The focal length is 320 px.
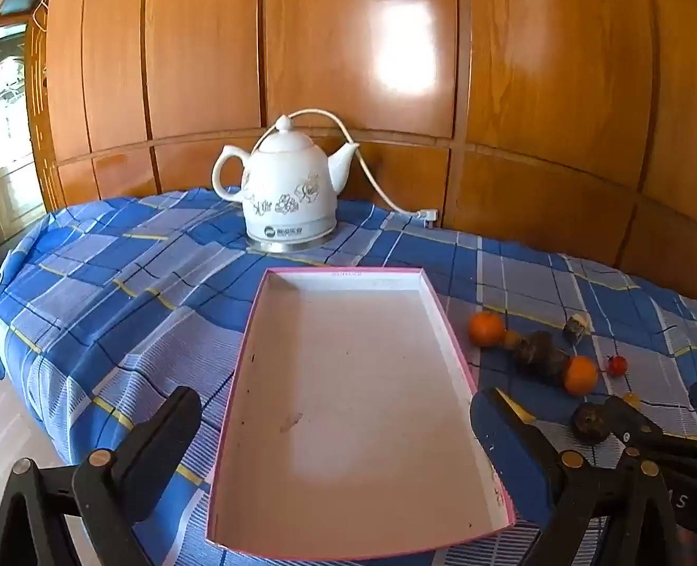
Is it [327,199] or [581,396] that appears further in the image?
[327,199]

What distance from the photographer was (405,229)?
55.6 centimetres

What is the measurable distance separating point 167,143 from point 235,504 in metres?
0.840

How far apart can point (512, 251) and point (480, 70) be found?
0.321 metres

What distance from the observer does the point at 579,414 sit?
219 millimetres

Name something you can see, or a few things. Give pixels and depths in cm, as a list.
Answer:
- white kettle (285, 190): 43.6 cm

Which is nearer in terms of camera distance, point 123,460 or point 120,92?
point 123,460

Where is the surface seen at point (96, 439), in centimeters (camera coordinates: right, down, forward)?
(-22.7, 14.0, 20.0)

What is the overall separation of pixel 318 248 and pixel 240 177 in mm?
349

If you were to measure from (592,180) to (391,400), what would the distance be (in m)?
0.539

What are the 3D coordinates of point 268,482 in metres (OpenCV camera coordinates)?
(-0.055, 0.140, 0.190)

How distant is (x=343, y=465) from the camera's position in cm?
20.6

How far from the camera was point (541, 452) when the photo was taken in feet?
0.208

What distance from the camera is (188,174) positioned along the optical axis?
28.86 inches

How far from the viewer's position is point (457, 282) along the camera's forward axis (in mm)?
423

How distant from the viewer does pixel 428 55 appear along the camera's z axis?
1.452 feet

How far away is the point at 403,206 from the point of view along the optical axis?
60.9 cm

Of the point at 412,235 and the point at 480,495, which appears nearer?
the point at 480,495
